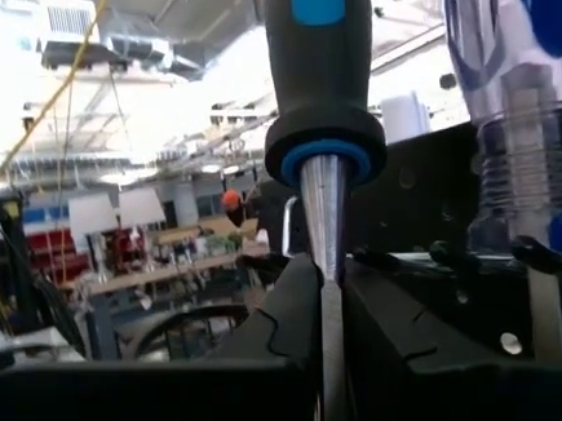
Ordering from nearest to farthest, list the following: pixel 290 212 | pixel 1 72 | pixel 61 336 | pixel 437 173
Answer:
pixel 437 173
pixel 290 212
pixel 61 336
pixel 1 72

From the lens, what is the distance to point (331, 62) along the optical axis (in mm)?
106

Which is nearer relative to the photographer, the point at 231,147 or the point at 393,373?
the point at 393,373

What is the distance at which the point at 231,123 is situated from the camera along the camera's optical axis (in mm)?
5445

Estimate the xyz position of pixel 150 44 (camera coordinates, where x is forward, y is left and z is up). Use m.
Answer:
(3.636, 1.136, 1.446)

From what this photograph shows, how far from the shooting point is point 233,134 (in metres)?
5.462

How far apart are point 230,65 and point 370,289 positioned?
440.0 cm

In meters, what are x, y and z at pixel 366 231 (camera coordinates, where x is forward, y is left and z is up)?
(0.146, -0.030, -0.007)

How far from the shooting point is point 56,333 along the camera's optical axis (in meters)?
1.004

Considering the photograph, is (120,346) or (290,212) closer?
(290,212)

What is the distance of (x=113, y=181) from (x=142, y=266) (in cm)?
303.9

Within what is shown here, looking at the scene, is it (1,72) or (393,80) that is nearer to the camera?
(1,72)

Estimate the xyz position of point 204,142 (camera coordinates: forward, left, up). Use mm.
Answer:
(5391, 978, 872)

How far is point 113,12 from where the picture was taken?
3.473 m

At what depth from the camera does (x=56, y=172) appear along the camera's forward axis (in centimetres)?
509.3

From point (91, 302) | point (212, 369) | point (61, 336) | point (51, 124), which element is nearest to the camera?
point (212, 369)

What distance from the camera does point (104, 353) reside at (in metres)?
2.353

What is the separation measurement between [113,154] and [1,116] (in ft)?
4.094

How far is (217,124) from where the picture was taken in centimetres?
541.6

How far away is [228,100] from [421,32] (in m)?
2.422

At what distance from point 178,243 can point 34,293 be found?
1.647 m

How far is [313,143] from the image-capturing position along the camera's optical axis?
10.0cm

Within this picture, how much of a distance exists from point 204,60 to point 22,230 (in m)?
3.361
